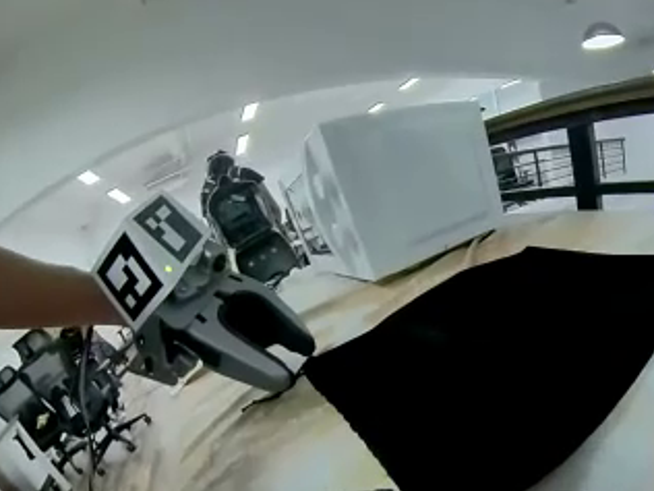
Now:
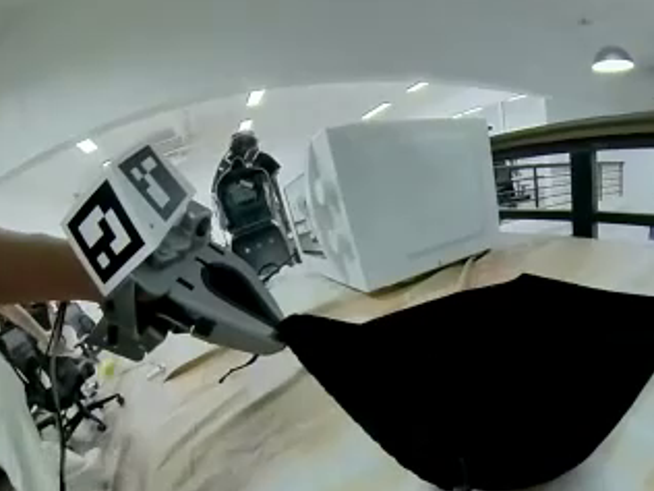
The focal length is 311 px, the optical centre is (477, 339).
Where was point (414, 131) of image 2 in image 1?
[407, 118]
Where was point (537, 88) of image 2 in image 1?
[528, 71]
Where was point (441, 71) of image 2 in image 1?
[429, 64]
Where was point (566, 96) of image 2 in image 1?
[558, 76]
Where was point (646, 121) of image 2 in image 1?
[640, 87]
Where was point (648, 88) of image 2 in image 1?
[641, 60]
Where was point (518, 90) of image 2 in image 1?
[510, 76]
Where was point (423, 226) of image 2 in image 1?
[425, 211]
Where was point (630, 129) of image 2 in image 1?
[625, 97]
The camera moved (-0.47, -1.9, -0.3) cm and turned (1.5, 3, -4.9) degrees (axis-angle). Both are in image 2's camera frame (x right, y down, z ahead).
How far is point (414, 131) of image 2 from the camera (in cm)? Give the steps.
Same point in image 1: (407, 118)
Lens distortion: too large to triangulate
Estimated depth: about 41.3 cm
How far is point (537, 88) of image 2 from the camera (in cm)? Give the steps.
Same point in image 1: (528, 71)
Lens distortion: too large to triangulate
Estimated depth: about 374.2 cm
